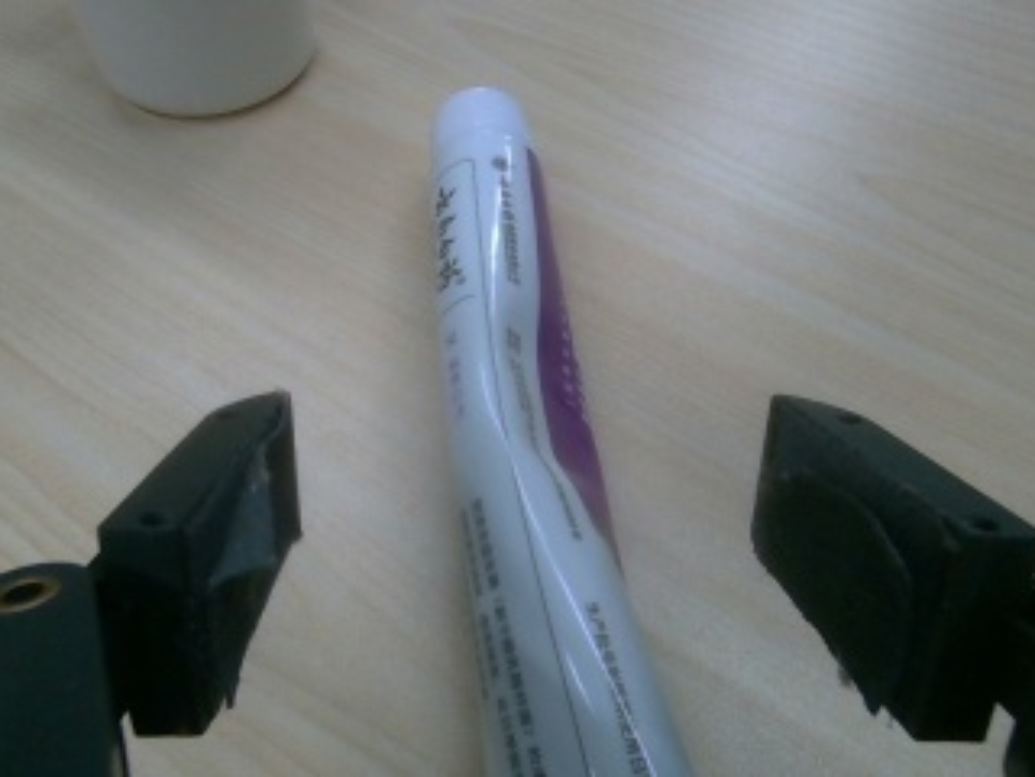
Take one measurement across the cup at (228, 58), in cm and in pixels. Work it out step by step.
True size ~ 6.3 cm
Endpoints: (95, 58), (308, 58)
Size in pixels = 308 - 95 = 213 px
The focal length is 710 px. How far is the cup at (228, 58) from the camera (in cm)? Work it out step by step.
Depth = focal length * true size / size in pixels = 710 * 6.3 / 213 = 21.0 cm
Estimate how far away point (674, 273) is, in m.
0.186
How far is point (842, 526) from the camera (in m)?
0.079
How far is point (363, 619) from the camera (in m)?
0.136
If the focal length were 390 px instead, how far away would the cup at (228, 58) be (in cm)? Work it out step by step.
Depth = focal length * true size / size in pixels = 390 * 6.3 / 213 = 11.5 cm
